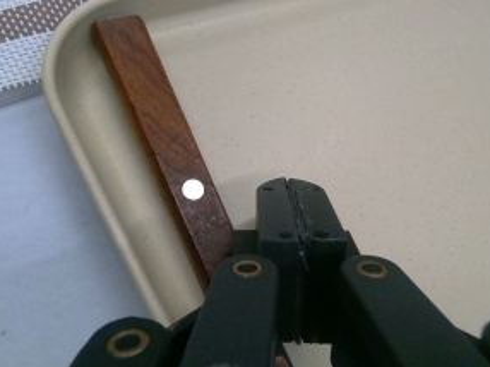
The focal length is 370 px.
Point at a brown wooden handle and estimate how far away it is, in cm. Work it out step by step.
Location: (120, 33)
Edges: (149, 156), (193, 137)
Span in the image = √((193 - 149)² + (156 - 137)²) = 48 px
Physical span ≈ 1.4 cm
Depth = focal length × physical span / span in the image = 370 × 1.4 / 48 = 10.8 cm
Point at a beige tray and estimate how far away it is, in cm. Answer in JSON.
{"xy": [429, 107], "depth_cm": 14.8}
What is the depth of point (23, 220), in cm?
9.8
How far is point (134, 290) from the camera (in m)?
0.099
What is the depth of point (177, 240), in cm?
10.6
